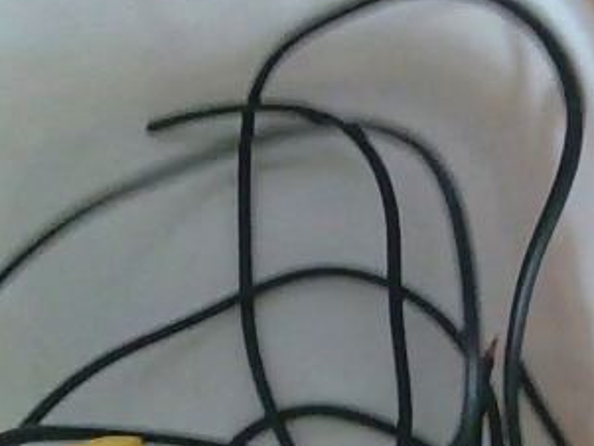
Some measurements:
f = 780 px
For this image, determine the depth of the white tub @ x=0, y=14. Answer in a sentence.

It's roughly 16.1cm from the lens.

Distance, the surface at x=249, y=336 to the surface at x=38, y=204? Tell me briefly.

Straight line: 6.6cm.

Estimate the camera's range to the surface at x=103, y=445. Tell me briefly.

Close to 9.0cm.

